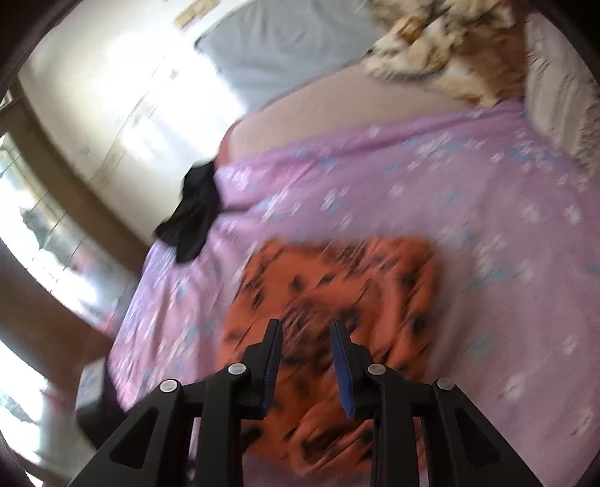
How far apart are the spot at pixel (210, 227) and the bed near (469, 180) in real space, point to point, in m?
roughly 0.606m

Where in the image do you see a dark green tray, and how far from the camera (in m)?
There isn't a dark green tray in this view.

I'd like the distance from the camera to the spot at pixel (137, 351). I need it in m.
roughly 0.454m

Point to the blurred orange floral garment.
(375, 285)

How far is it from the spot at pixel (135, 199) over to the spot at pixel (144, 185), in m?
roughly 0.152m

